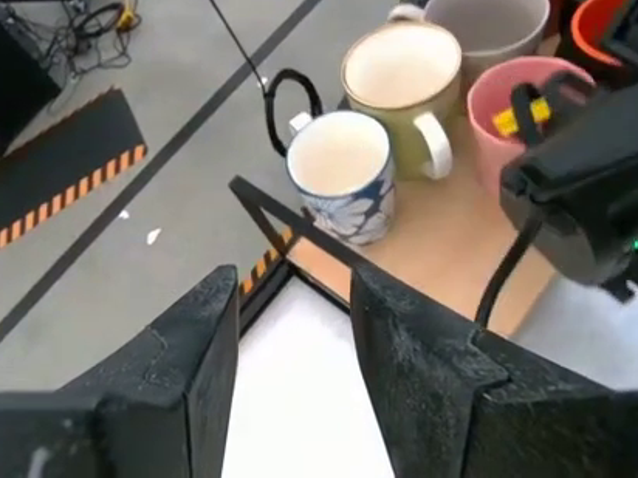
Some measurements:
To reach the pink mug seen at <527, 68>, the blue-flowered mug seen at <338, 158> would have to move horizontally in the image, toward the right.
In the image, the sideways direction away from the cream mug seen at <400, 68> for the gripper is left.
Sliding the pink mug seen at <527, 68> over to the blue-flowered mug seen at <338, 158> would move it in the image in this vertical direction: down.
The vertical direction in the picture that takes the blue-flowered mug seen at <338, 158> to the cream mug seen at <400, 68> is up.
